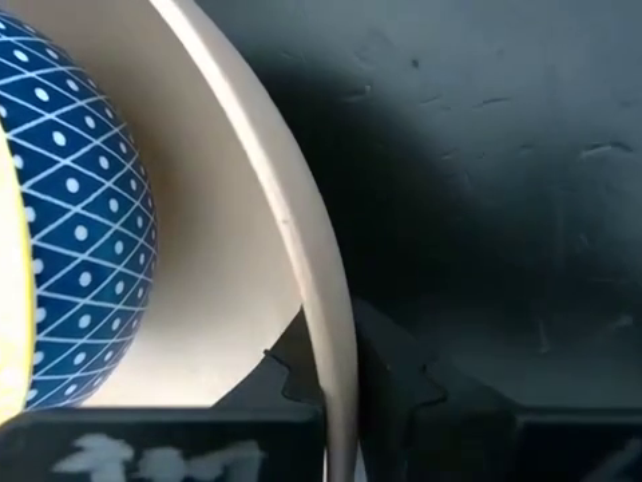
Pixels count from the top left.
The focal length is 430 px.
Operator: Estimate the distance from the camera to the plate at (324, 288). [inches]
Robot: It's about 2.9 in away.
